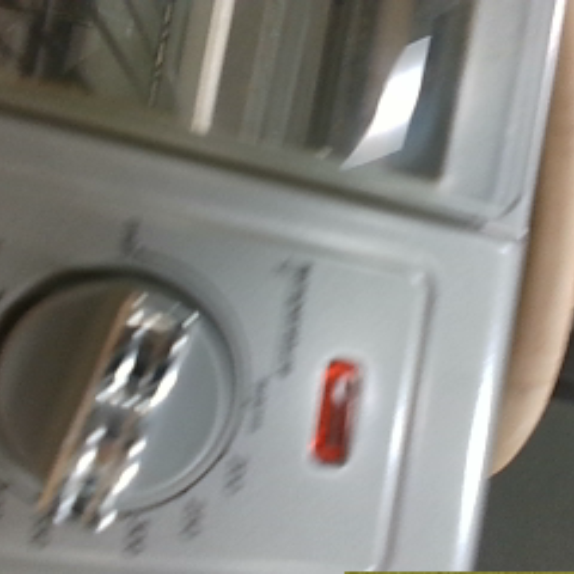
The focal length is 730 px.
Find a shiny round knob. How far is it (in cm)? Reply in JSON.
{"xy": [99, 395], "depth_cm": 9.7}
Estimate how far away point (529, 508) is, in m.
0.477
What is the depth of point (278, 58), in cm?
13.5
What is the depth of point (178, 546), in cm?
12.1
